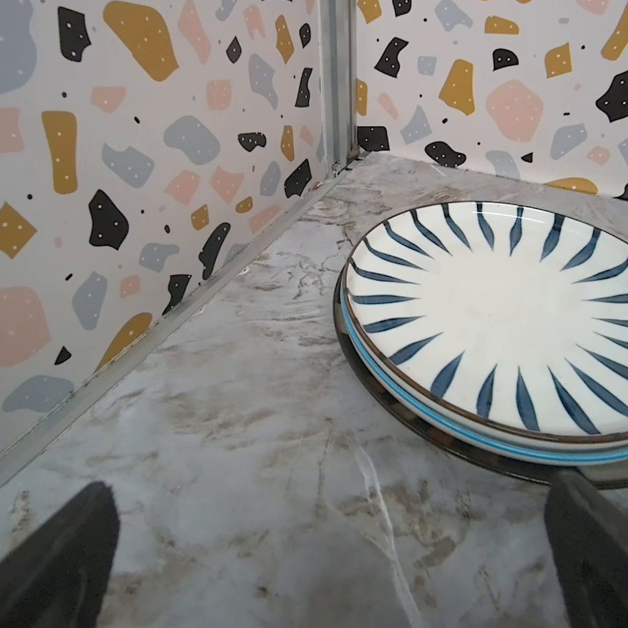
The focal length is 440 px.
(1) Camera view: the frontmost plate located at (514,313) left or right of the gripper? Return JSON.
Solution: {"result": "right"}
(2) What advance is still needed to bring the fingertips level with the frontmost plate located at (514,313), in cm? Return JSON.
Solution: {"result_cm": 16.1}
